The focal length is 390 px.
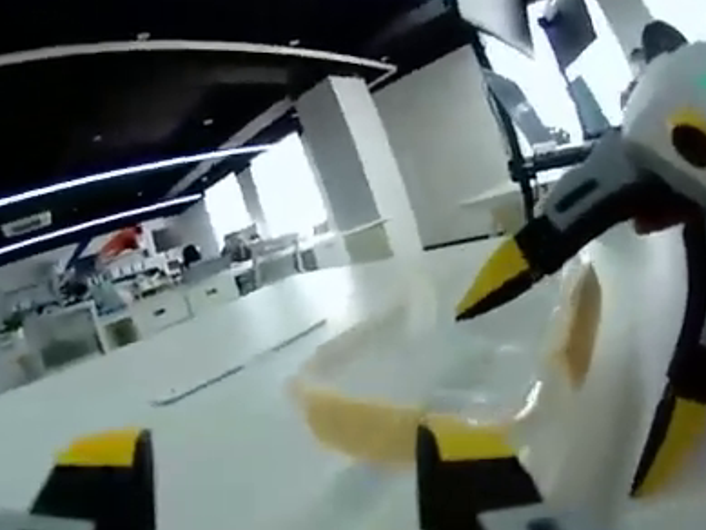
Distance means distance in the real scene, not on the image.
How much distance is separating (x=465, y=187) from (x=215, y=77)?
11.265 feet

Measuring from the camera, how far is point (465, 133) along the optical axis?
4744 mm

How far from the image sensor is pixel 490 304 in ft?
0.628

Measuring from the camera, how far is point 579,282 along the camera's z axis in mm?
193

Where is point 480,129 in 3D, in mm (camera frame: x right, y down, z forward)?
(1730, -1727, 4619)

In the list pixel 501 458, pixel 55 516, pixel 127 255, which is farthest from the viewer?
pixel 127 255

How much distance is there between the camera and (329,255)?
339.8 centimetres

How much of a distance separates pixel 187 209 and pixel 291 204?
1.782 m

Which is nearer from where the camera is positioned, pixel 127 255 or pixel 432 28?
pixel 432 28

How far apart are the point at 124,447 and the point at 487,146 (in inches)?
203.45

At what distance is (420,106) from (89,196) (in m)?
5.252

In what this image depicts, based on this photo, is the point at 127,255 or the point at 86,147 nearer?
the point at 86,147

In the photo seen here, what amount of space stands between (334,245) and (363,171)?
1545mm

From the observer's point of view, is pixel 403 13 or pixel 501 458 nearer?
pixel 501 458

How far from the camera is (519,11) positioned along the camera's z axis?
3.177ft

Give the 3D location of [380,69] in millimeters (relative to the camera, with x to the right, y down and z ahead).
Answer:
(480, -2718, 4889)

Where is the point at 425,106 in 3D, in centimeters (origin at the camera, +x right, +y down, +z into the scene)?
(108.0, -217.0, 494.1)

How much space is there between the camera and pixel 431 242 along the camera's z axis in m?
5.426

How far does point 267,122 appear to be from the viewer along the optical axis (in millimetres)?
5411

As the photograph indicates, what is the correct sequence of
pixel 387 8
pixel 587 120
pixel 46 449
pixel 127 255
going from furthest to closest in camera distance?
pixel 127 255 → pixel 387 8 → pixel 587 120 → pixel 46 449

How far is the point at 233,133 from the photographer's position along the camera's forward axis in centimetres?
537.7

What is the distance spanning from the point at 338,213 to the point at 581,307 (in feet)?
16.103

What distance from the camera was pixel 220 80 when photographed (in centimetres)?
372.8
